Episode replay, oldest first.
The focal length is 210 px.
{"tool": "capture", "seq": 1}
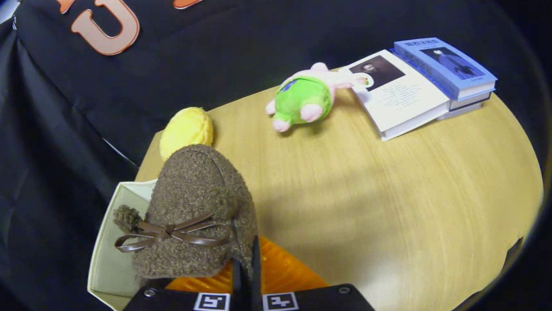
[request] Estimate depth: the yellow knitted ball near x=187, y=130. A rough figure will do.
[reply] The yellow knitted ball near x=187, y=130 sits about 48 centimeters away.
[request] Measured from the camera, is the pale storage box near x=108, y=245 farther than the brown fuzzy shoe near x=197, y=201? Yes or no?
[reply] Yes
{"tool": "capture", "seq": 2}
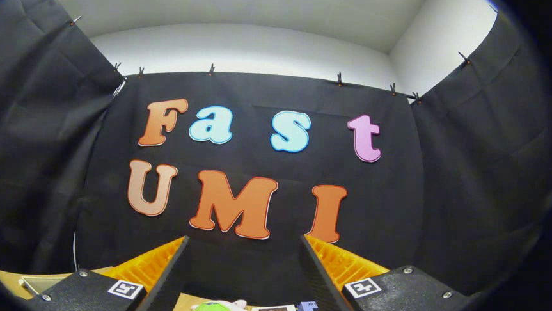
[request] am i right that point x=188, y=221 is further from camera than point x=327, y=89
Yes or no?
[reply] No
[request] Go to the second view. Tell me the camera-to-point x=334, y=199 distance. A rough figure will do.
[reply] Around 83 centimeters.
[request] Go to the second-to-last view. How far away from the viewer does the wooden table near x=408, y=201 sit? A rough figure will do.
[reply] Its depth is about 29 centimeters.
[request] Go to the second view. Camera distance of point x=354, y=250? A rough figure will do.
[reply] Around 75 centimeters.
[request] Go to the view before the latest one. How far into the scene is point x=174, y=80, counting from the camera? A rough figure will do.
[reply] Maybe 62 centimeters.
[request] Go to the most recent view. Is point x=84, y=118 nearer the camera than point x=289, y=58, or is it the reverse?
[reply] Point x=84, y=118 is nearer the lens.
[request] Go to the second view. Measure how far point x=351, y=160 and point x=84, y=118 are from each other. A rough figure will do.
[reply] They're about 151 centimeters apart.
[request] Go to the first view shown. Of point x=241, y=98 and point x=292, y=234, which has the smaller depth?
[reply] Closer: point x=292, y=234
